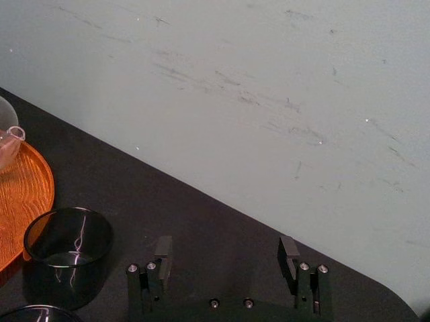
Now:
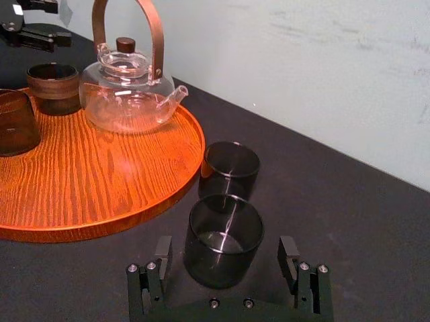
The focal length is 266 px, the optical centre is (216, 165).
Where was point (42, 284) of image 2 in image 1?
out of view
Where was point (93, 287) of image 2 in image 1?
out of view
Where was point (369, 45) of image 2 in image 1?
[250, 99]
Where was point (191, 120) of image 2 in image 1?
[43, 168]
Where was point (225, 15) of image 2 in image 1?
[102, 46]
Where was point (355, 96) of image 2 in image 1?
[239, 148]
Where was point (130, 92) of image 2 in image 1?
out of view
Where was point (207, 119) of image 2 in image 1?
[72, 165]
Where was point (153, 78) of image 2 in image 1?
out of view
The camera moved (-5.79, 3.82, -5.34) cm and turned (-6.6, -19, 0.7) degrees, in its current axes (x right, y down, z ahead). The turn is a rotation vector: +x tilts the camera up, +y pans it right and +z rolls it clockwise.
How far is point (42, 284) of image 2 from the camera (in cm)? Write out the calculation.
Same point in image 1: out of view, so can't triangulate
Depth by eye ≈ 21.7 cm
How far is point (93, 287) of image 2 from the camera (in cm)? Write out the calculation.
Same point in image 1: out of view, so can't triangulate
Depth by eye ≈ 22.1 cm
